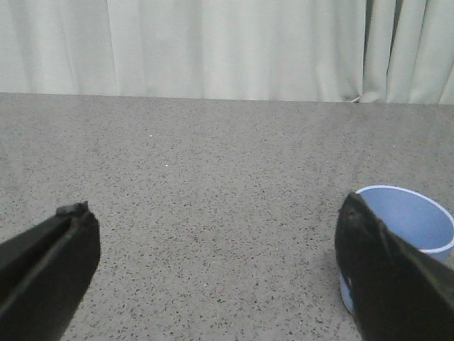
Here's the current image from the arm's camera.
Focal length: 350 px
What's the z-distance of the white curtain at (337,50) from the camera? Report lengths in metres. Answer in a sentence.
The white curtain at (337,50) sits about 0.712 m away.
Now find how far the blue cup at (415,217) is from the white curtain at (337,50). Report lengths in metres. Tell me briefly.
~0.491 m
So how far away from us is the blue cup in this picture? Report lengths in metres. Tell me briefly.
Around 0.303 m.
